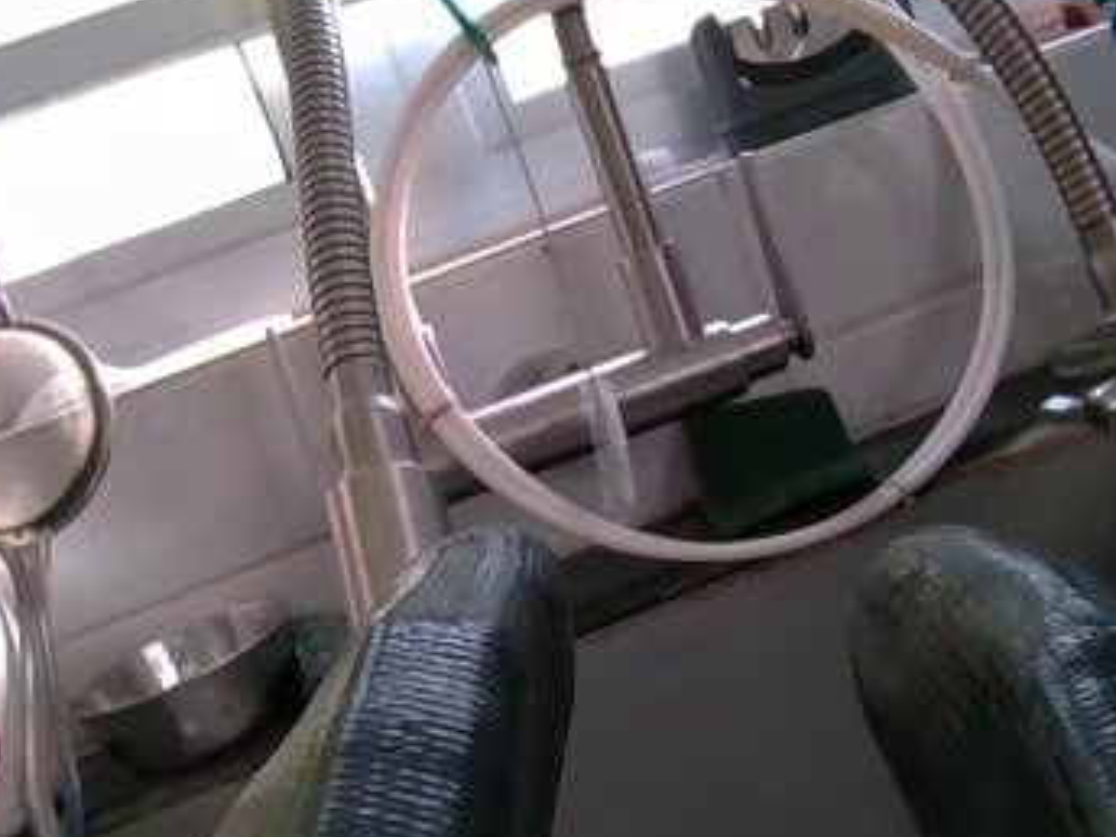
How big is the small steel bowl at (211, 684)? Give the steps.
Physical size: about 7.4 cm
Edges: (95, 736), (294, 649)
Size in the image = sqrt((294 - 95)^2 + (736 - 649)^2) = 217 px
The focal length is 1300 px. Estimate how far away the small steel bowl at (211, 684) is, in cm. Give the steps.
Distance from the camera = focal length * physical size / size in the image = 1300 * 7.4 / 217 = 44.3 cm
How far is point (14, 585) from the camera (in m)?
0.460
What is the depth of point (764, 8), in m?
0.554
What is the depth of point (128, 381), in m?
0.497
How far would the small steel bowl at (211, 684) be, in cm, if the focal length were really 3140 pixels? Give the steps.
Distance from the camera = focal length * physical size / size in the image = 3140 * 7.4 / 217 = 107.1 cm
